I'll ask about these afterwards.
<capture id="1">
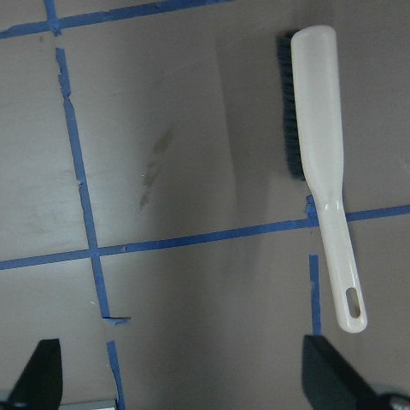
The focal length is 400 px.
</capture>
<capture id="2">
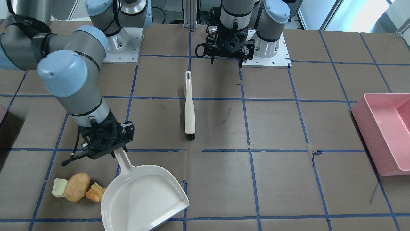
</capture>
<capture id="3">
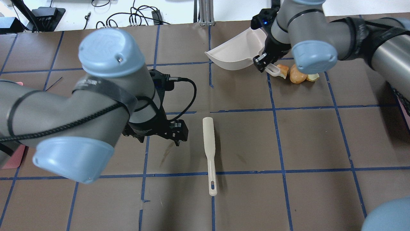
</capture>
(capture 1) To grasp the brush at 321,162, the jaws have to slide right.
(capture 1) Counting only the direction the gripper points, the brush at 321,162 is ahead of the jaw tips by 8.2 in.
